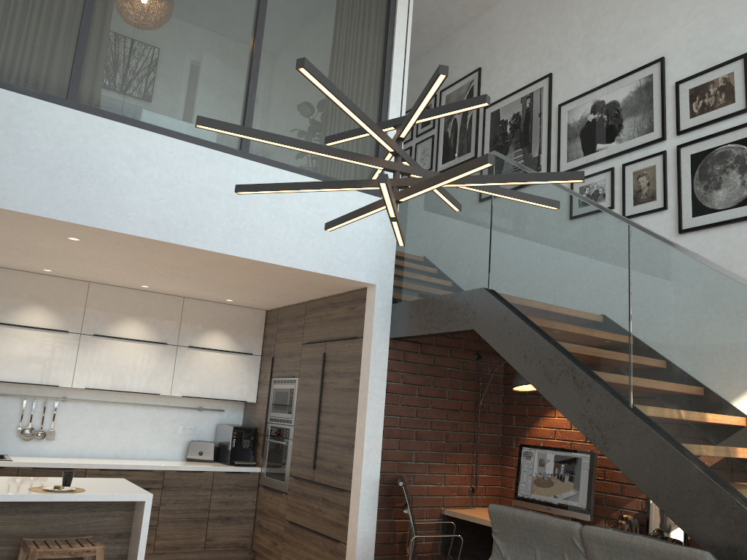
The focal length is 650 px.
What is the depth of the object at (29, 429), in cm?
569.7
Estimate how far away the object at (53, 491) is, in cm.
377.7
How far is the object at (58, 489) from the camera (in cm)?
374.5
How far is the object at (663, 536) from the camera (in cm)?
392.5
